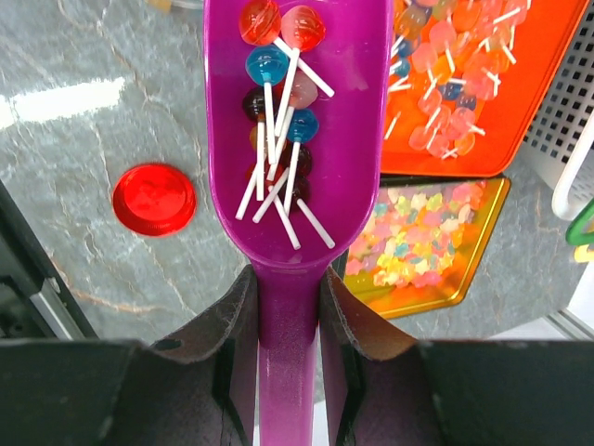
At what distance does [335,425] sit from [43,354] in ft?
0.228

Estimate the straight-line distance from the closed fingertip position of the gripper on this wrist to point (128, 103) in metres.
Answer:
0.196

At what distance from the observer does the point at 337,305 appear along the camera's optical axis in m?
0.101

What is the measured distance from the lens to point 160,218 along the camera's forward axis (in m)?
0.312

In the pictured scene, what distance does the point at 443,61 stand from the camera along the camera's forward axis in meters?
0.310

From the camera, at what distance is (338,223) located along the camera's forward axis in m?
0.126

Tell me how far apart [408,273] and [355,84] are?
0.357 metres

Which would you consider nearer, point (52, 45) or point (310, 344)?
point (310, 344)

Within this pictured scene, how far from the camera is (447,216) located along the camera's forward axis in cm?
39.4

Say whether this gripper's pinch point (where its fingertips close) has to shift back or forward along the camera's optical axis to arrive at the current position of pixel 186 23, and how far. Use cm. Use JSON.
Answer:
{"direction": "forward", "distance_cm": 9.8}

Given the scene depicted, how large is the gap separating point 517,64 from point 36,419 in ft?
1.312

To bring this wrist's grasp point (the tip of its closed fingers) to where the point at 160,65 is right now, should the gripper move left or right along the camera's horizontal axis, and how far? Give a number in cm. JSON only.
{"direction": "left", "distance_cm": 9.4}

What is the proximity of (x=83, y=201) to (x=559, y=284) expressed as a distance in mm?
691

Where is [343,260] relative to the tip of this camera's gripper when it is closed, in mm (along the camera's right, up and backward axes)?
(48, -15, -201)

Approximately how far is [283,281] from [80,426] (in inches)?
3.77

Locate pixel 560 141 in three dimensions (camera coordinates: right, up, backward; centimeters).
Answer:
(23.2, 7.2, -31.5)

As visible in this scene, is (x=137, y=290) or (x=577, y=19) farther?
(x=137, y=290)

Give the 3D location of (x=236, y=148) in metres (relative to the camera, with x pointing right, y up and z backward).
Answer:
(-0.020, 0.026, -0.124)

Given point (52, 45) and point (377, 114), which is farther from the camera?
point (52, 45)

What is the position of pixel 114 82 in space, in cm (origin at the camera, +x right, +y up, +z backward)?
(-12.7, 9.9, -25.2)

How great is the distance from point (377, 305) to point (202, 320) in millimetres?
367

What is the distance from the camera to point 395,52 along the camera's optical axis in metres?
0.292

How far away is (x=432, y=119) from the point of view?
0.337 meters

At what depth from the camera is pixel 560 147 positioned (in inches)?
12.18

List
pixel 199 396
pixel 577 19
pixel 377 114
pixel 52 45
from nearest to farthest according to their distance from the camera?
pixel 199 396
pixel 377 114
pixel 52 45
pixel 577 19

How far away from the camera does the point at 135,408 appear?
37 mm

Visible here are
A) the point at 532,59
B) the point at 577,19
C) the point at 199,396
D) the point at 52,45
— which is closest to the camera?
the point at 199,396
